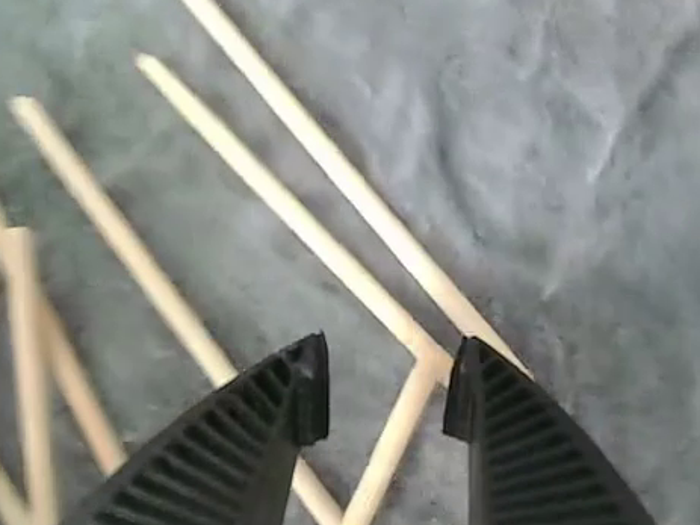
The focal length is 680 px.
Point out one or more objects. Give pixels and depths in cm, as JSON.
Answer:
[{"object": "longer diagonal chopstick", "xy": [291, 209], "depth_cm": 16.2}]

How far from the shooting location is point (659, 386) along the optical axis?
0.145 m

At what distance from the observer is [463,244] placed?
0.509ft

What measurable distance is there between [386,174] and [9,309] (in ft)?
0.360

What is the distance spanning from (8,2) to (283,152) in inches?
3.60

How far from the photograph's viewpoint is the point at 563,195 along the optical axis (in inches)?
5.89

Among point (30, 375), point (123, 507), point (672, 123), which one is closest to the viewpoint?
point (123, 507)

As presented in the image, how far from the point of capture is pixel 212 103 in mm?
171

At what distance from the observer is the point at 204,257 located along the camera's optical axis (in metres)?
0.172

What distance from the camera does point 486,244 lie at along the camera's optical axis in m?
0.154

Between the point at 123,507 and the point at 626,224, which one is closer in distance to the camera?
the point at 123,507

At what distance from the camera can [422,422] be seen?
6.18 inches

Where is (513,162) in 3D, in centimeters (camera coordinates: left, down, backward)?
(-3.6, -2.2, -15.2)

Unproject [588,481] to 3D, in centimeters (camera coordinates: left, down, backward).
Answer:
(-3.2, 3.0, -9.4)

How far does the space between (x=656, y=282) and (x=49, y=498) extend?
0.160 m

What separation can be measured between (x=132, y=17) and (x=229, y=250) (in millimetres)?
66

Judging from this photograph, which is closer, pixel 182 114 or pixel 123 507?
pixel 123 507

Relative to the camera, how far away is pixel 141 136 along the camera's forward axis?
17.7 cm
